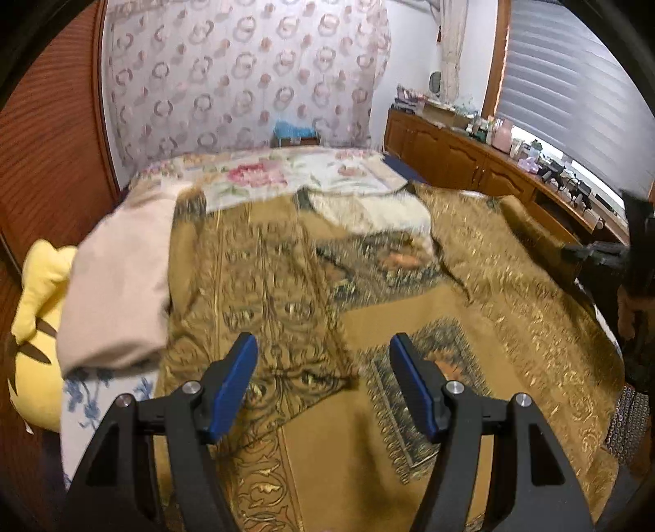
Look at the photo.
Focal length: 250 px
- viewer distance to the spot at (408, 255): 0.26 m
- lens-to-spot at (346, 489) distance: 0.10 m
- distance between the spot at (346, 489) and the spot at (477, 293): 0.21 m
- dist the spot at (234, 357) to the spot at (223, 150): 2.07 m
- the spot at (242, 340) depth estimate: 0.10 m
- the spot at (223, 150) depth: 1.73 m
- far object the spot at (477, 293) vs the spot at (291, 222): The spot at (291, 222)
